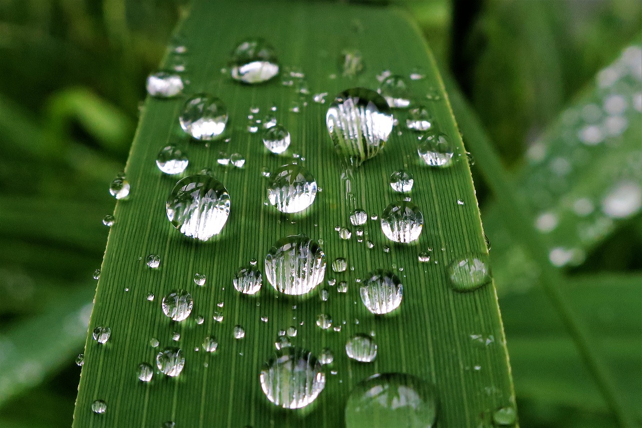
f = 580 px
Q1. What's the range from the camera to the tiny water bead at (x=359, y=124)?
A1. around 3.0 centimeters

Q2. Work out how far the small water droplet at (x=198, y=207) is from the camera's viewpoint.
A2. around 2.8 centimeters

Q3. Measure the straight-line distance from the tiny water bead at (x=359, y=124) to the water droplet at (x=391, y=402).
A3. around 1.4 centimeters

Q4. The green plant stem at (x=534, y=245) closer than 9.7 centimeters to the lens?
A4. yes

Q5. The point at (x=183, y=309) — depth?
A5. around 2.6 centimeters

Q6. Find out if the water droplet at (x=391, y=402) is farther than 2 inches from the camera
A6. no

